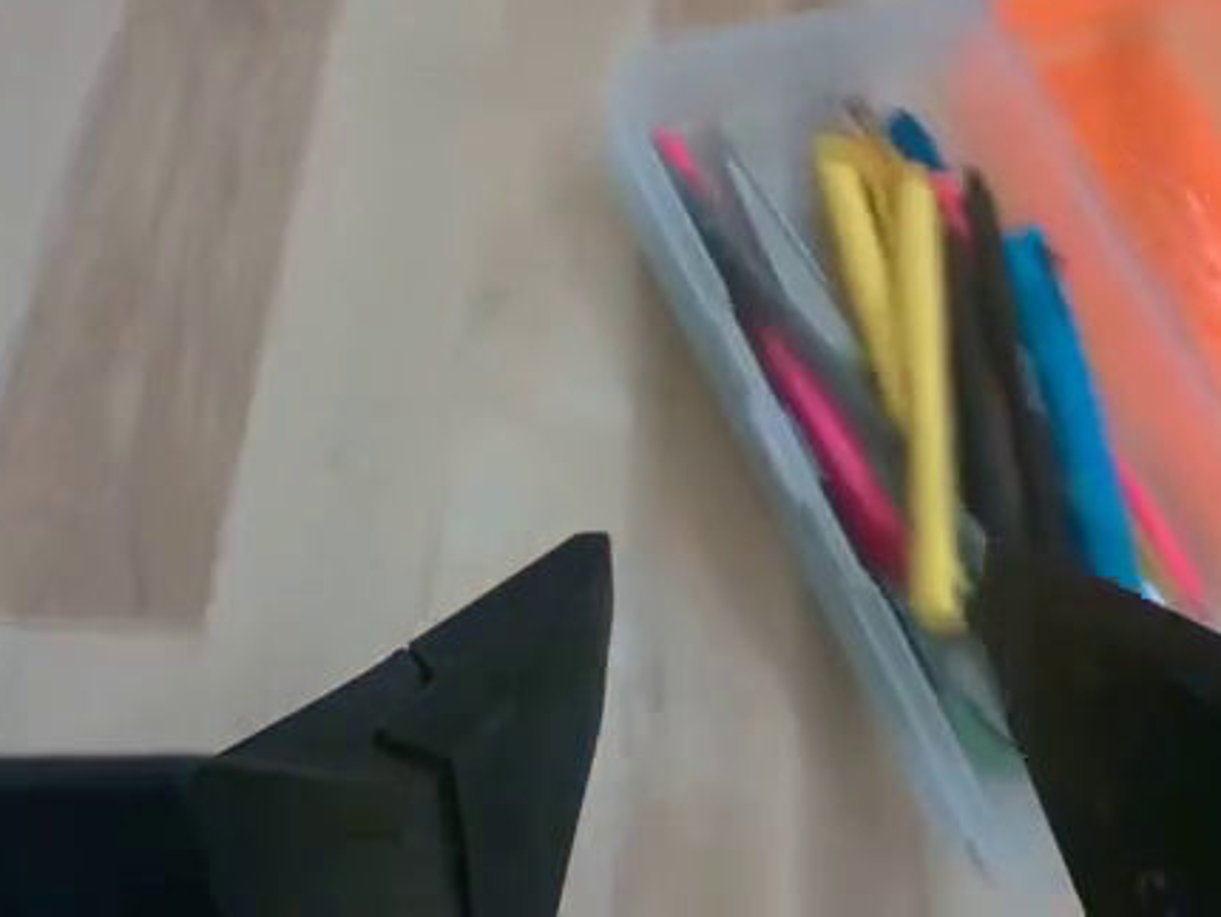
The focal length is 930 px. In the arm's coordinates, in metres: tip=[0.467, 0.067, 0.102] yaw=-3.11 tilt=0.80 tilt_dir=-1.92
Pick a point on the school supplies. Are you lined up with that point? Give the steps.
School supplies: at (884, 350)
Going straight down, the gripper lands at: (576, 664)
Error right in the image ≈ 0.077 m
Error up in the image ≈ 0.086 m
Image right, in the arm's axes = (cos(yaw), sin(yaw)) = (cos(-3.11), sin(-3.11)) = (-1.000, -0.032)
Image up, in the arm's axes = (-sin(yaw), cos(yaw)) = (0.032, -1.000)
Move = error right × image right + error up × image up = 0.077 × (-1.000, -0.032) + 0.086 × (0.032, -1.000) = (-0.074, -0.088) m
Target = tip + move = (0.467, 0.067) + (-0.074, -0.088) = (0.393, -0.021) m
Length of the move = √((-0.074)² + (-0.088)²) = 0.115 m
Lined up (within 0.02 m)? 0.115 ≥ 0.02, so no
